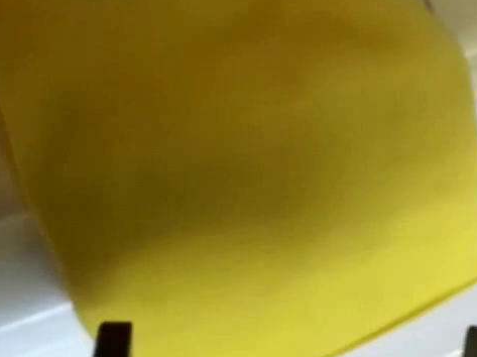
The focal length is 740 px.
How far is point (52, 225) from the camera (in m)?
0.171
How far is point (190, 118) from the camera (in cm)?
17.2
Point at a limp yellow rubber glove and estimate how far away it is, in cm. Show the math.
Pixel: (229, 76)
Edge pixels: (18, 182), (421, 6)
Size in the image = sqrt((421 - 18)^2 + (182 - 6)^2) = 440 px
Real size ≈ 10.5 cm
Depth = focal length * real size / size in the image = 740 * 10.5 / 440 = 17.7 cm
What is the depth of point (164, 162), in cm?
17.3
